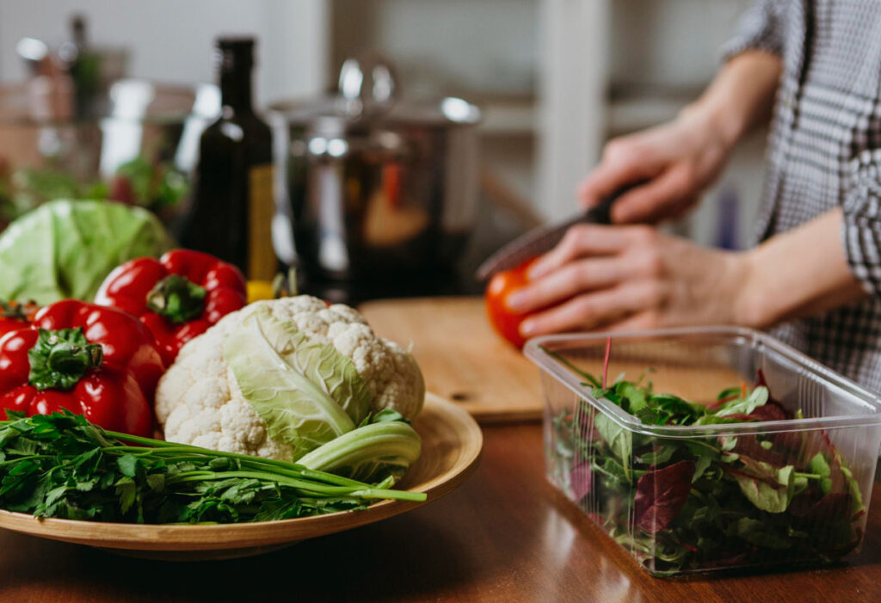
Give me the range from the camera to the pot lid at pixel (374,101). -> 1.485 m or so.
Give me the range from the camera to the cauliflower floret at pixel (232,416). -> 0.952 m or so.
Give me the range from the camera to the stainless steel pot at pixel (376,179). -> 1.451 m or so.
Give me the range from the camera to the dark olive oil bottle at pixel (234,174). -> 1.405 m or so.
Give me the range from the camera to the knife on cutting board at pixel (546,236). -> 1.380 m or so.
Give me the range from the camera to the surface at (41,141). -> 1.517 m or so.
